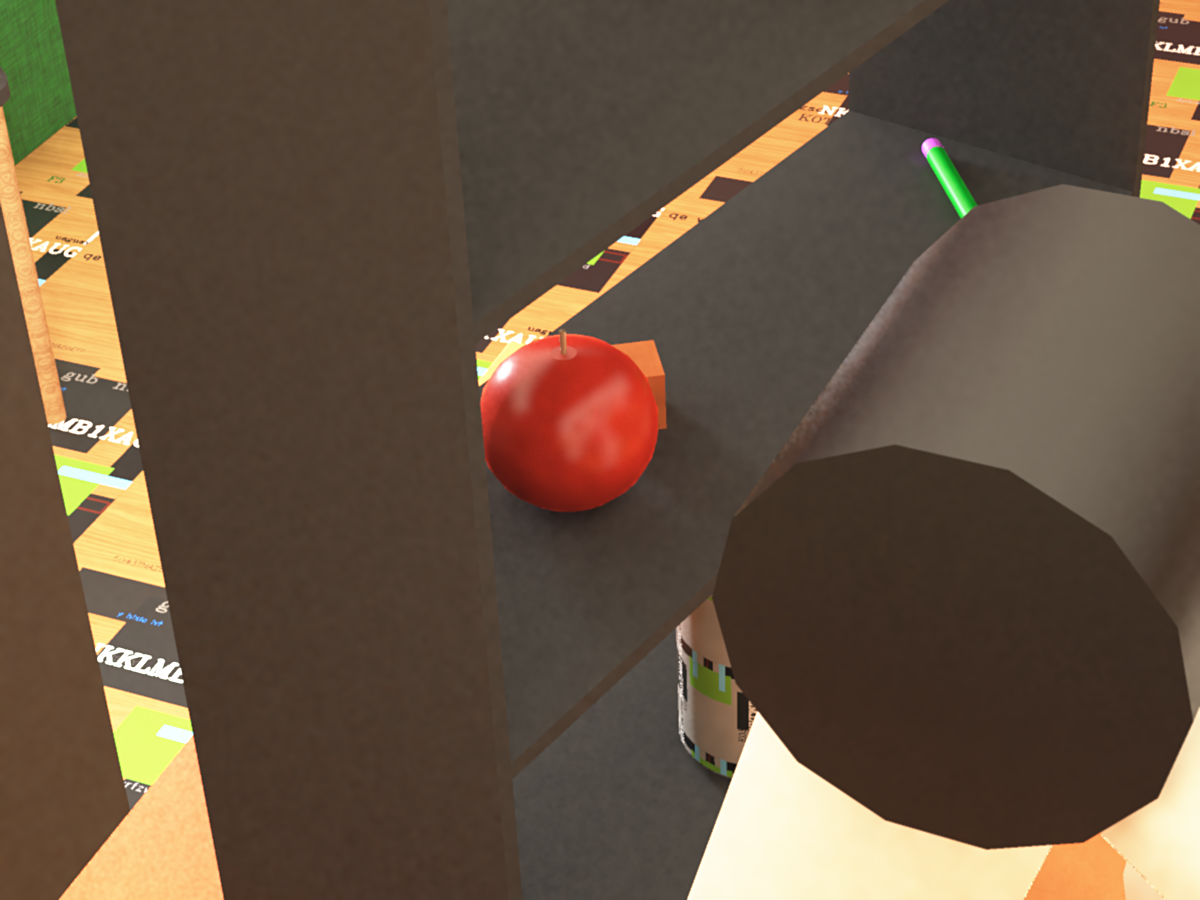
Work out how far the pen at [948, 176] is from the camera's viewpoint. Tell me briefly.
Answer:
It's roughly 113.3 cm from the lens.
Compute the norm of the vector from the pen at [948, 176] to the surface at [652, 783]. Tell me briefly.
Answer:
About 31.9 cm.
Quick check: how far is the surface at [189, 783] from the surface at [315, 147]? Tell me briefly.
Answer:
Just about 46.7 cm.
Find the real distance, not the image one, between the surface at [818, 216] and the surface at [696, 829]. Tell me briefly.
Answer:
Roughly 29.3 cm in a straight line.
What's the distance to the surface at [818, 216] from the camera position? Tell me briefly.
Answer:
It's roughly 112.5 cm from the lens.
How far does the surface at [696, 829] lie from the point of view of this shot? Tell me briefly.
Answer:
That's 105.1 cm.
